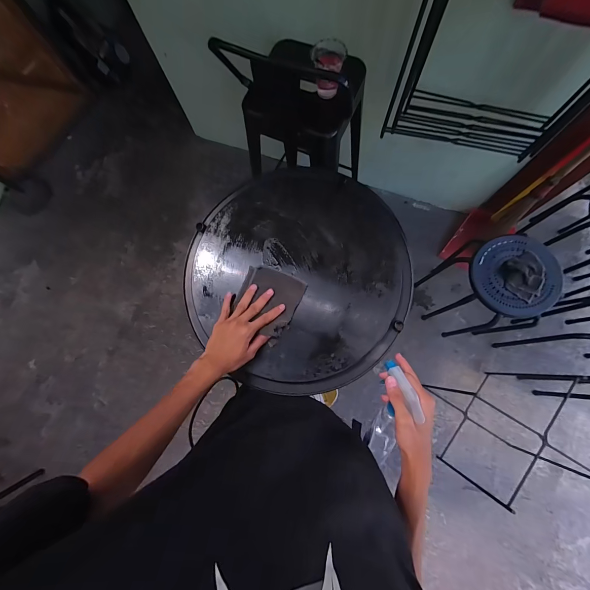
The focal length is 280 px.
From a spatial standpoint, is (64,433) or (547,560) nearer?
(547,560)

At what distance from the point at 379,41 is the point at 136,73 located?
1.617m

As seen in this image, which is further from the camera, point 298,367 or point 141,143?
point 141,143

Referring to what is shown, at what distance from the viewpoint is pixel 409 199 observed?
59.86 inches

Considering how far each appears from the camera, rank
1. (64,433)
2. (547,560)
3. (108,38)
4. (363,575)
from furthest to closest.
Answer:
(108,38) → (64,433) → (547,560) → (363,575)

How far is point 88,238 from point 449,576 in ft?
7.837

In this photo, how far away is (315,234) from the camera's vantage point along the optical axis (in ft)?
1.855

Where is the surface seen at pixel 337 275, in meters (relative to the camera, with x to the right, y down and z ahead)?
(0.083, -0.037, 0.553)

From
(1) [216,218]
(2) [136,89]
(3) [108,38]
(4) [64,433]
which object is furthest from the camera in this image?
(2) [136,89]

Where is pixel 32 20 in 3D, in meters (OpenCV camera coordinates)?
(-1.218, -1.276, 1.315)

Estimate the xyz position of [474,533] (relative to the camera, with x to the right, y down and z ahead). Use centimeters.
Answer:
(74.9, 99.7, 118.2)

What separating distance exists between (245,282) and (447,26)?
95.4 cm

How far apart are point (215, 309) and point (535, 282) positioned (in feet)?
3.365

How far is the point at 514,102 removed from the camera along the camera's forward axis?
88.1cm

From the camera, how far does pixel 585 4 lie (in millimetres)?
444

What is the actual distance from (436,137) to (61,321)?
1.908 metres

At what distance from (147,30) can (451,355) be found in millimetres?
1920

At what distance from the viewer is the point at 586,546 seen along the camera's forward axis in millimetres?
1144

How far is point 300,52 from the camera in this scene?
83.7 centimetres

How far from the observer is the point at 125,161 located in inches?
66.08

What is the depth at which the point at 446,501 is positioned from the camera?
121.9 cm

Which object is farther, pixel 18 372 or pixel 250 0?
pixel 18 372

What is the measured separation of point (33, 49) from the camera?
1.350 metres
